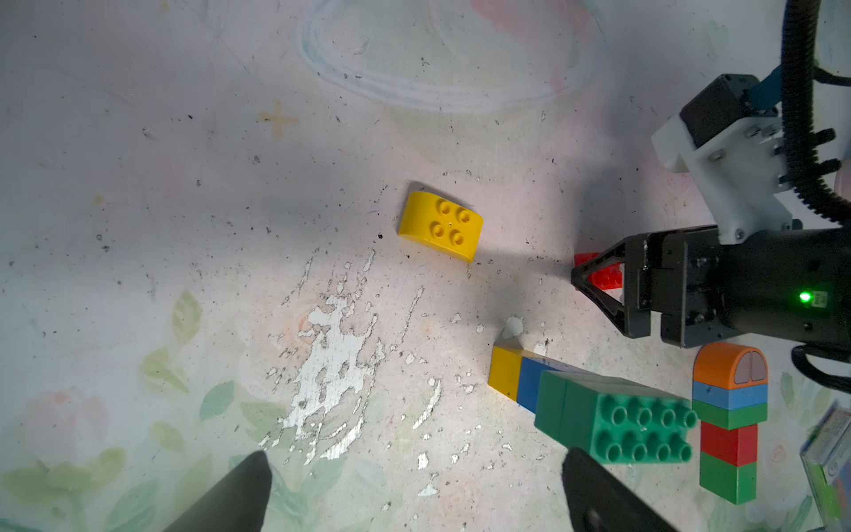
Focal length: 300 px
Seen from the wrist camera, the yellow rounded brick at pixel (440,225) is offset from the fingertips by 0.017 m right.
